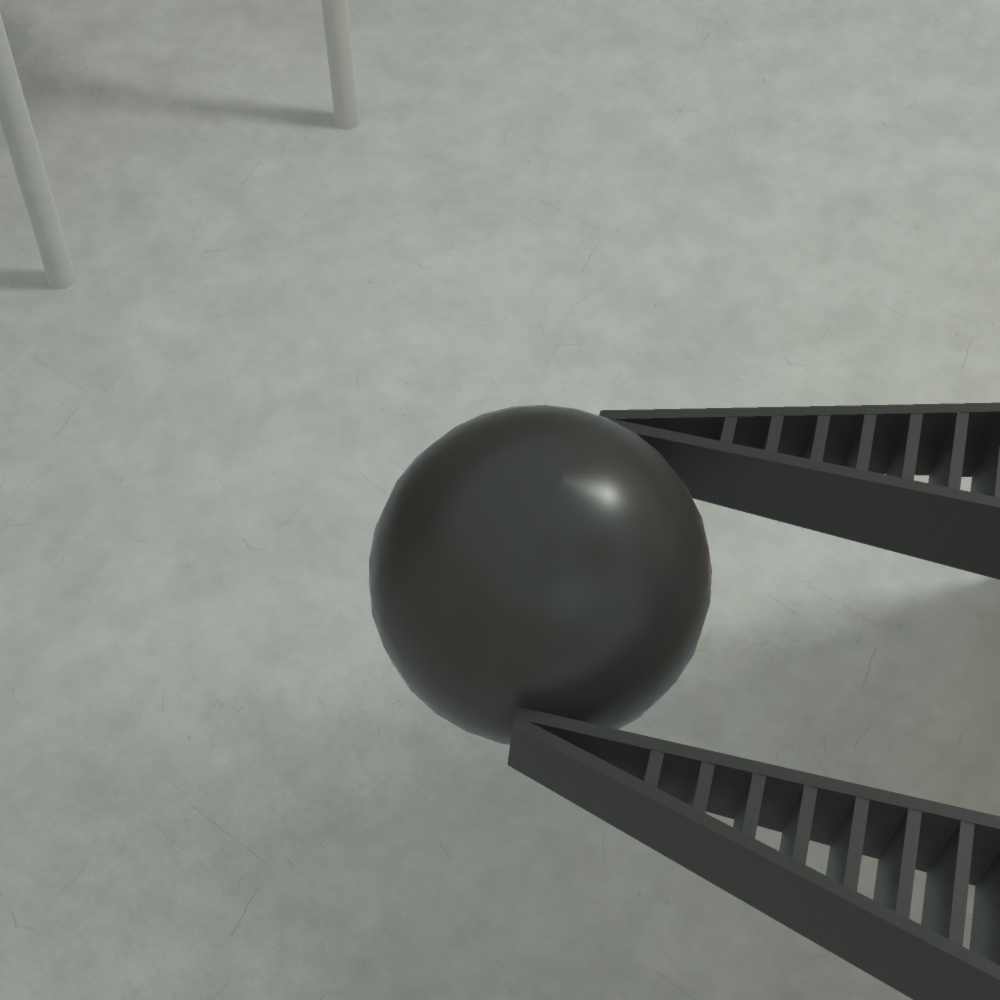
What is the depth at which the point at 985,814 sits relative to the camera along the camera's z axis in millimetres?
299

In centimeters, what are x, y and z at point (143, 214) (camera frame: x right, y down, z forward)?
(-38.4, -30.8, 185.6)

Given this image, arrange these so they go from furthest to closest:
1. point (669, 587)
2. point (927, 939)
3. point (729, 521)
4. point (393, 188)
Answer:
1. point (393, 188)
2. point (729, 521)
3. point (669, 587)
4. point (927, 939)

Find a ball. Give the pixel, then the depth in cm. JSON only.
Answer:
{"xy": [539, 571], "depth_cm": 30.3}

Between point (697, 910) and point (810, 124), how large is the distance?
3.190ft

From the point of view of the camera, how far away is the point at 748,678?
1.464m

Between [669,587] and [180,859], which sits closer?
[669,587]

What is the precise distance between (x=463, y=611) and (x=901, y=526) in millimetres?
99

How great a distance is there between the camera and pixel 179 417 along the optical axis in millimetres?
1667

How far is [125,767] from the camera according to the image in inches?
55.90

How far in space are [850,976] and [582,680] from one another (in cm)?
106.6

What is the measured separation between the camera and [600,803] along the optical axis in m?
0.312

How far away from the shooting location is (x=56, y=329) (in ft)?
5.732

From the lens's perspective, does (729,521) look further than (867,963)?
Yes

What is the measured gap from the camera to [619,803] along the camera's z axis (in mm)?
308

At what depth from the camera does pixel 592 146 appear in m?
1.914

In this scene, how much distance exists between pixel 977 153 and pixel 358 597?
0.882 metres

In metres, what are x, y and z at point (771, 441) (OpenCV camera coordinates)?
(0.055, -0.012, 0.347)
